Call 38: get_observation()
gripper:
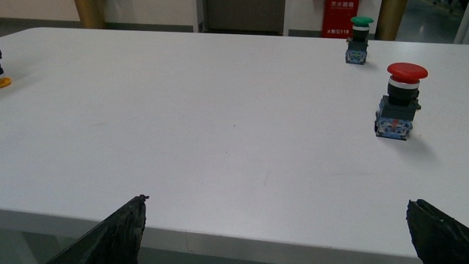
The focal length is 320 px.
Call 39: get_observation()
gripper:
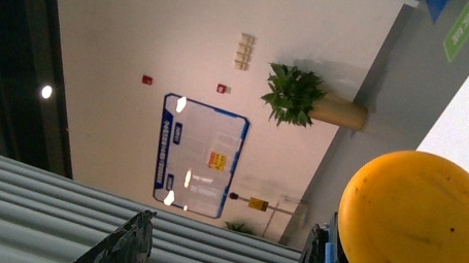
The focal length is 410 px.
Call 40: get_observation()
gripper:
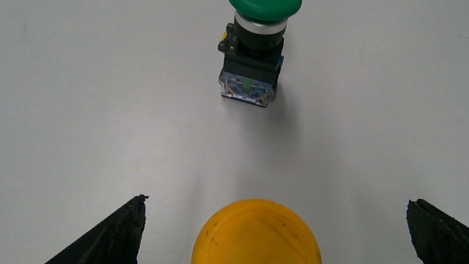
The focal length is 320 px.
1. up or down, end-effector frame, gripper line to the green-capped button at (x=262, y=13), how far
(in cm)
4.5 centimeters up
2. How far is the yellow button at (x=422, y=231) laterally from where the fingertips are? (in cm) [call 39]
2.3 centimeters to the right
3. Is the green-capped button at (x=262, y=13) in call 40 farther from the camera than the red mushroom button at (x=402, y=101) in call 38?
no
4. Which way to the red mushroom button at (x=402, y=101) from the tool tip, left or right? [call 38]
right
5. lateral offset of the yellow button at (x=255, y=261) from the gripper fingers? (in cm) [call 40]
0.5 centimeters to the left
